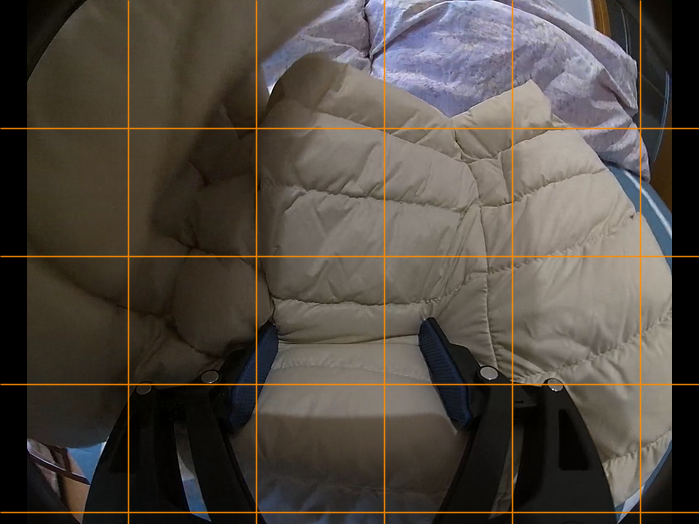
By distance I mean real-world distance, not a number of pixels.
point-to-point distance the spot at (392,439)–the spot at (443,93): 39.4 centimetres
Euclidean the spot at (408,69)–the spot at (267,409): 42.1 centimetres
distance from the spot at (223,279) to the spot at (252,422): 5.6 centimetres
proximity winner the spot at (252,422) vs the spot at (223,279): the spot at (252,422)
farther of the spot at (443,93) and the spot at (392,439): the spot at (443,93)
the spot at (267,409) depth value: 7.3 centimetres
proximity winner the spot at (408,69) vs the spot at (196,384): the spot at (196,384)
